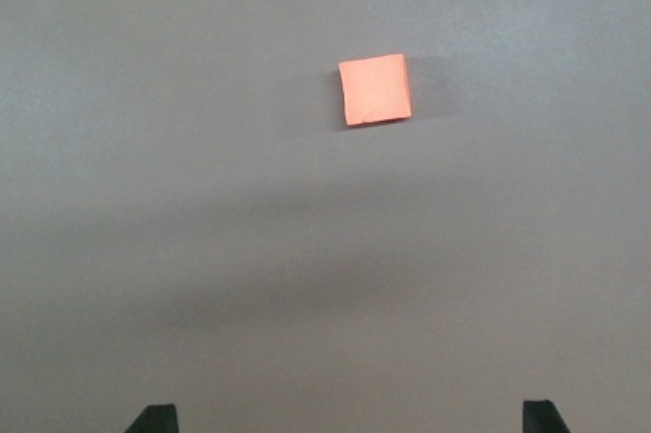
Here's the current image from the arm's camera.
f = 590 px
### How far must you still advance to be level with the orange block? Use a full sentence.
Ignoring sideways offset, the orange block is ahead of the fingertips along the gripper's axis by 415 mm.

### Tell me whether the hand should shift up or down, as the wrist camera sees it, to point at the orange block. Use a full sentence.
For the fingers to point right at the orange block, the wrist-cam view says move up.

